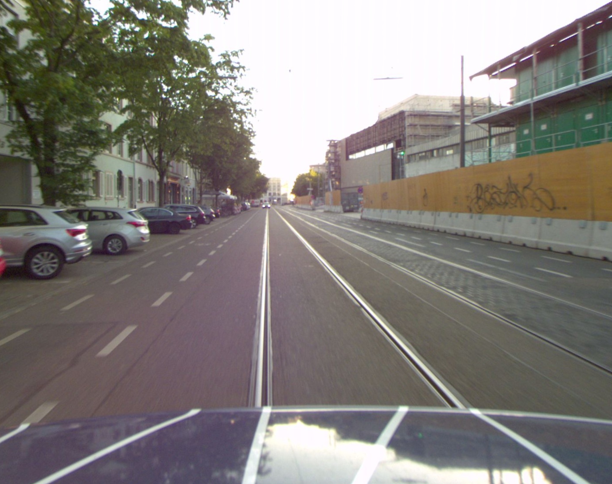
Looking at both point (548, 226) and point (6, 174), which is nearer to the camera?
point (548, 226)

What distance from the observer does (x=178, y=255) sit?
12.8 metres

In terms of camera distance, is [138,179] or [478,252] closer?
[478,252]

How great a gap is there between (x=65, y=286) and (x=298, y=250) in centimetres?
730

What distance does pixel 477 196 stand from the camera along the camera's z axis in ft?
56.7

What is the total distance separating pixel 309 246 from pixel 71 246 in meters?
8.22

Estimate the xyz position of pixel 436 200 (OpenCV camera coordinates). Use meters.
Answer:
(6.52, -2.20, 21.24)

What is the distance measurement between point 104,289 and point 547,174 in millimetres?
12932

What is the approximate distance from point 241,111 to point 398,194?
11.9m

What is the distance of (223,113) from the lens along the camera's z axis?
23.7m

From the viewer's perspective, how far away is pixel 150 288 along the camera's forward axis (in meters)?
7.99

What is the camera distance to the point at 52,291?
7.89m

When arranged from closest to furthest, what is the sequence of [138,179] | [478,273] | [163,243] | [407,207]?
[478,273], [163,243], [407,207], [138,179]

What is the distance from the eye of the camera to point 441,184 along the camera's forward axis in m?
20.6

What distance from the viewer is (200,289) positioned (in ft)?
26.1

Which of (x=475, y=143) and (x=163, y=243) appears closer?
(x=163, y=243)

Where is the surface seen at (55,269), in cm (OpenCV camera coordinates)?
(-537, 58, 818)

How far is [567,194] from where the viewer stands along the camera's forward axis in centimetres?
1237

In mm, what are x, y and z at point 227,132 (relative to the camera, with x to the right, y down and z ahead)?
(-4671, -6313, 22464)

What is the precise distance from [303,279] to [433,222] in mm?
14693

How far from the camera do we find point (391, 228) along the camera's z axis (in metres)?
24.3

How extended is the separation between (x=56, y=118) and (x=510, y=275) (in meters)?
11.1

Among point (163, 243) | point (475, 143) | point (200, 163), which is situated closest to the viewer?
point (163, 243)
